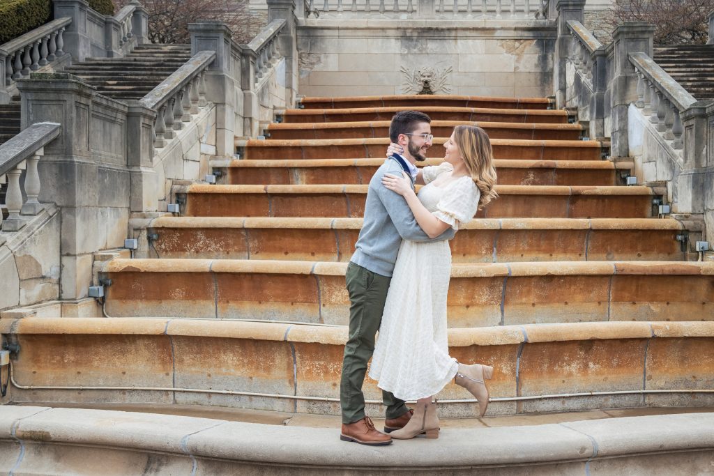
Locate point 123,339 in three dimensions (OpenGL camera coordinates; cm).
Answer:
(-185, -80, -520)

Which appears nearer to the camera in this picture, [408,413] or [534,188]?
[408,413]

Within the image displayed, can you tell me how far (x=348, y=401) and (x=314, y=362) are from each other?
4.48 feet

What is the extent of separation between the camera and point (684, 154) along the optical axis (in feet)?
23.9

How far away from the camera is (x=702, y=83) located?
1064cm

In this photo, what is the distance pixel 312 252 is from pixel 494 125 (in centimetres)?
473

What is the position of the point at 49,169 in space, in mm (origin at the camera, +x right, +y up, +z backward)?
(-2818, 625, -5984)

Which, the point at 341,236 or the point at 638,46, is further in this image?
the point at 638,46

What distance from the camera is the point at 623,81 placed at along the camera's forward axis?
934 centimetres

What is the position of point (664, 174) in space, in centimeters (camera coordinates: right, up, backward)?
(365, 75, -776)

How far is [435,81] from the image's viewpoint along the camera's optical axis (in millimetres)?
14797

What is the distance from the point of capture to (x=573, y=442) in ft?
12.1

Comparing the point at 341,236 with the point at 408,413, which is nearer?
the point at 408,413

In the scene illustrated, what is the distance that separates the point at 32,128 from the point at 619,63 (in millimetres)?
7770

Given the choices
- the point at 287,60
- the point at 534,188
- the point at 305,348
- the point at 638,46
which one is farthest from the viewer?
the point at 287,60

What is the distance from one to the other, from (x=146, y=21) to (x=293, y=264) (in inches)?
550

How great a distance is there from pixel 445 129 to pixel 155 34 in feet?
45.7

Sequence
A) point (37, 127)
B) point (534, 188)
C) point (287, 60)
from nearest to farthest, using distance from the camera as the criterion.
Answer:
point (37, 127) → point (534, 188) → point (287, 60)

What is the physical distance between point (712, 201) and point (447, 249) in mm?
4409

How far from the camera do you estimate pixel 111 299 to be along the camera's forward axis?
6316 millimetres

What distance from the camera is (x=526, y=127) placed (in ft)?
34.1

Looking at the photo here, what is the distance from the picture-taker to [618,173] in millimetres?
8656

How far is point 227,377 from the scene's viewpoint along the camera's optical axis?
16.6 feet
